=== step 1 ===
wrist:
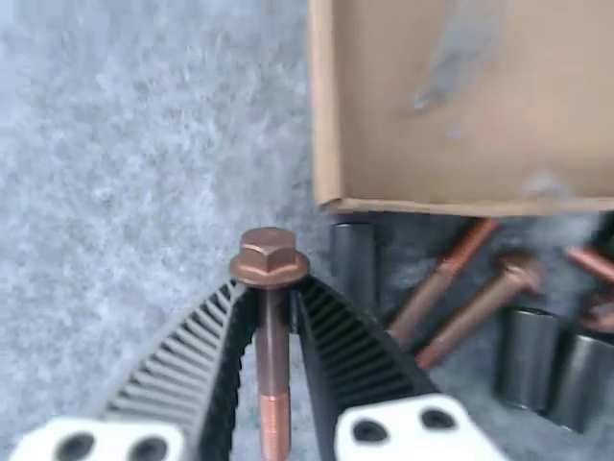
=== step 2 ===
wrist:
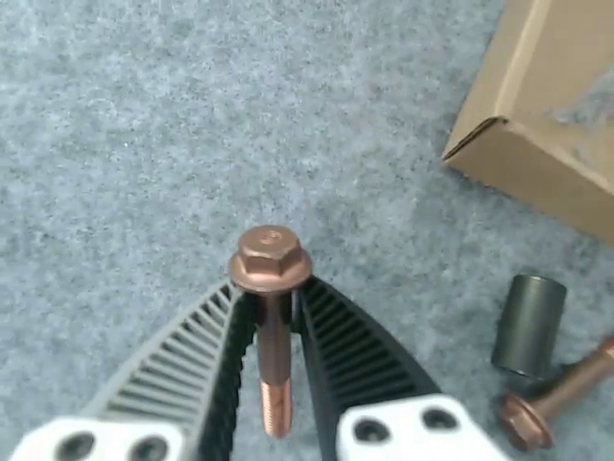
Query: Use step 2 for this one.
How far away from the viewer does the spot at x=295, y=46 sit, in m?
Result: 0.193 m
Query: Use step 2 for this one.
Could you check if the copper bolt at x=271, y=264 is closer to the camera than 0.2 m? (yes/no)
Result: yes
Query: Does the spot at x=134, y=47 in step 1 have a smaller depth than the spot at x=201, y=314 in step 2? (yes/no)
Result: no
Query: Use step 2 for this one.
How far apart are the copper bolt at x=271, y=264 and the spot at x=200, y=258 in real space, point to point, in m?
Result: 0.068 m
